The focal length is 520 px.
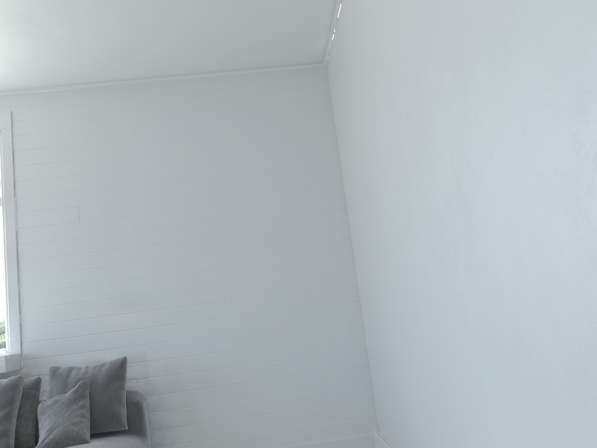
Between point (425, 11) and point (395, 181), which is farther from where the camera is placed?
point (395, 181)

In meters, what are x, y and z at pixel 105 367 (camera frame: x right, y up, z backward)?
(-1.57, -1.09, -4.20)

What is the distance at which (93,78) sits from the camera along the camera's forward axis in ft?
16.0

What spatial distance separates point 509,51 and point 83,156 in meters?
4.20

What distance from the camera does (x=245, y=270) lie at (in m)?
4.80

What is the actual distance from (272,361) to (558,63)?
12.3 ft

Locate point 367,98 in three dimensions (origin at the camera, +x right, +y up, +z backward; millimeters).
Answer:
(482, 945, -3635)

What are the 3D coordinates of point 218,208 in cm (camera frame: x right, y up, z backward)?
(-76, 23, -487)

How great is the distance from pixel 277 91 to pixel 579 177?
13.2 ft

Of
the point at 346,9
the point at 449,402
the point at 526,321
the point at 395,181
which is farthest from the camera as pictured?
the point at 346,9

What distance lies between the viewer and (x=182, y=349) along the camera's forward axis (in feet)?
15.3

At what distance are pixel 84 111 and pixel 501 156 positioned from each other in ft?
14.0

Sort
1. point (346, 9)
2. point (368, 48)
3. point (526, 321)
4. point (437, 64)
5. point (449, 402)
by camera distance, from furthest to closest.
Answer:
point (346, 9), point (368, 48), point (449, 402), point (437, 64), point (526, 321)

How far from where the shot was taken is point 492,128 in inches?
72.6

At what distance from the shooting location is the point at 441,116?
231cm

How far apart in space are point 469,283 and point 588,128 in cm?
101

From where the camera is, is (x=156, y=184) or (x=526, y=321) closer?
(x=526, y=321)

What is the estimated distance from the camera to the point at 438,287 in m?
2.60

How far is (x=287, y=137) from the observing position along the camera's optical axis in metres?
5.03

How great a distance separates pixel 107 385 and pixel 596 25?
13.1 feet

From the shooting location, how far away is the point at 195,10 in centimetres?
403

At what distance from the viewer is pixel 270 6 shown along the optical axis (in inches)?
161

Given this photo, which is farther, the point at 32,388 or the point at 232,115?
the point at 232,115
